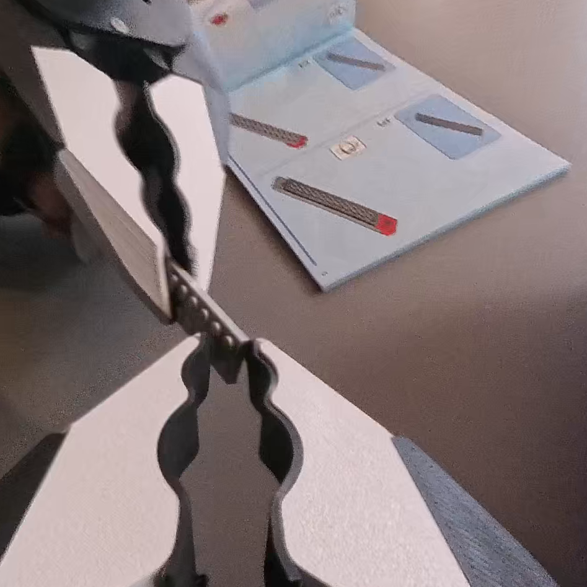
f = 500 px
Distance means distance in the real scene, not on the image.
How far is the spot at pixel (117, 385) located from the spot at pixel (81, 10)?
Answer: 5.6 inches
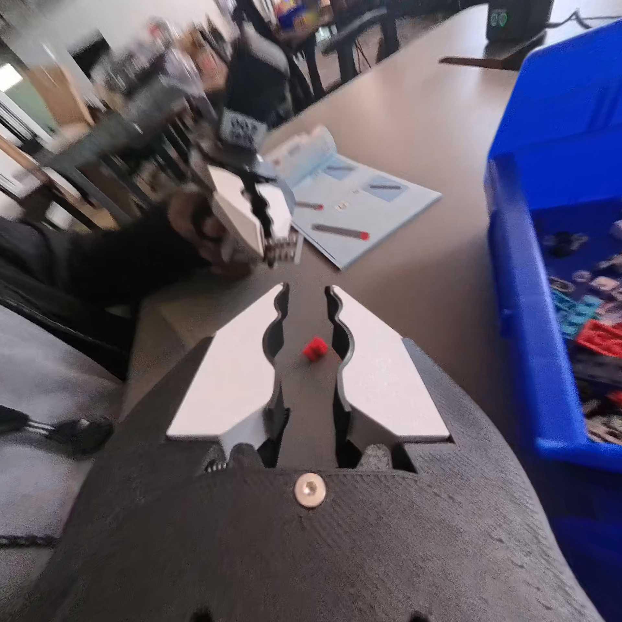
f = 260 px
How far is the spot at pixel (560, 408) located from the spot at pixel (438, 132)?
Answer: 13.7 inches
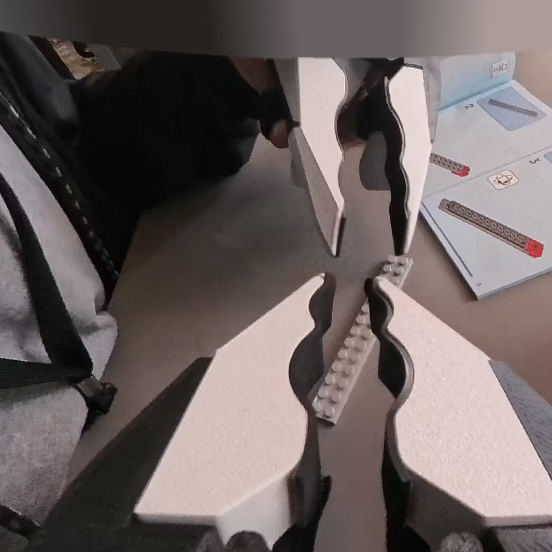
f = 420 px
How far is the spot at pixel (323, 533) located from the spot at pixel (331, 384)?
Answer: 2.8 inches
